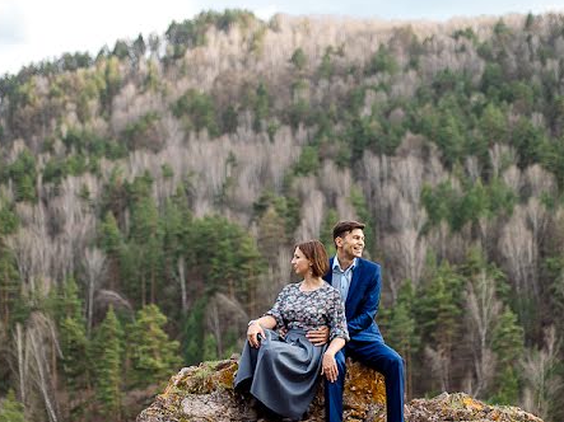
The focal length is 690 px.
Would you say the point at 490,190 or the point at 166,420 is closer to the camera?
the point at 166,420

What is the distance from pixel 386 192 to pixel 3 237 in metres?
40.7

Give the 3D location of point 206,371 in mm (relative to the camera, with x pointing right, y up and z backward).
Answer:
(-847, -1824, -7688)

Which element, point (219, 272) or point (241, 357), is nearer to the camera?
point (241, 357)

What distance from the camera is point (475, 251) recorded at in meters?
53.9

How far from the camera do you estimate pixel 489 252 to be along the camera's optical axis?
63.0 m

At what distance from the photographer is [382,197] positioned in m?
78.5

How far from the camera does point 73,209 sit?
258 feet

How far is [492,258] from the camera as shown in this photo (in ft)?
205

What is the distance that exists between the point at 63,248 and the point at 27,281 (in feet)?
18.1

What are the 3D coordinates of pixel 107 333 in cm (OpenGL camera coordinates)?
(-1162, -823, -4565)

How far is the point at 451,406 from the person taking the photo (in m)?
7.10

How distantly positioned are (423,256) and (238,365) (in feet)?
165

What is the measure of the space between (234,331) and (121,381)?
950cm

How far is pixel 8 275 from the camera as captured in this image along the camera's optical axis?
5901 cm

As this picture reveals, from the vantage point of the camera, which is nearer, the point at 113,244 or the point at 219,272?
the point at 219,272

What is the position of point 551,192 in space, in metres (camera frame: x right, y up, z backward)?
(28.69, 1.89, -72.99)

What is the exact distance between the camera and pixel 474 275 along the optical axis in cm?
5209

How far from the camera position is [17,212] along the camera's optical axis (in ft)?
258

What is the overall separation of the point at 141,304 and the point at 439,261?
88.2ft

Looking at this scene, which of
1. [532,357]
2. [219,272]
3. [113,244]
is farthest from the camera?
[113,244]

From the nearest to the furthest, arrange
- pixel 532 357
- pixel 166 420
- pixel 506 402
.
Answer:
1. pixel 166 420
2. pixel 506 402
3. pixel 532 357

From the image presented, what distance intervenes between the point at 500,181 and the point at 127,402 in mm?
46183
